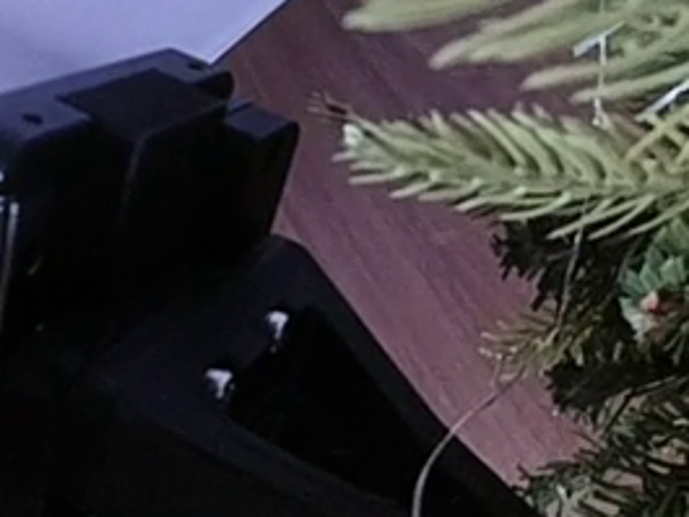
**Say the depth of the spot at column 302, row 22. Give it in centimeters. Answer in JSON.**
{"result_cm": 62.6}

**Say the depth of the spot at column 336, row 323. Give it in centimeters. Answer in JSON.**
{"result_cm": 15.0}

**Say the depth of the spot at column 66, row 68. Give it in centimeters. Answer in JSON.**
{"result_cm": 68.0}

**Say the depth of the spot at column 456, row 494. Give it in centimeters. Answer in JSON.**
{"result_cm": 13.4}

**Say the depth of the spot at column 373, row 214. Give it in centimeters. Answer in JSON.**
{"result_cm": 52.5}

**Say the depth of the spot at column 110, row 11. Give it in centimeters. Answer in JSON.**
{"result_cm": 65.6}

